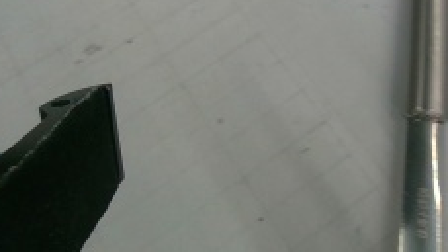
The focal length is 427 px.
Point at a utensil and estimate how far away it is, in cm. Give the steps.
Location: (429, 24)
Edge pixels: (409, 114), (447, 115)
Apparent size = sqrt((447 - 409)^2 + (115 - 114)^2) = 38 px
Physical size: about 1.8 cm
Distance from the camera = focal length * physical size / apparent size = 427 * 1.8 / 38 = 20.2 cm
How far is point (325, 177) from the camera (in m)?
0.197
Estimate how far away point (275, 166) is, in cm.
20.0
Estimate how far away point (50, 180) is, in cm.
6.9
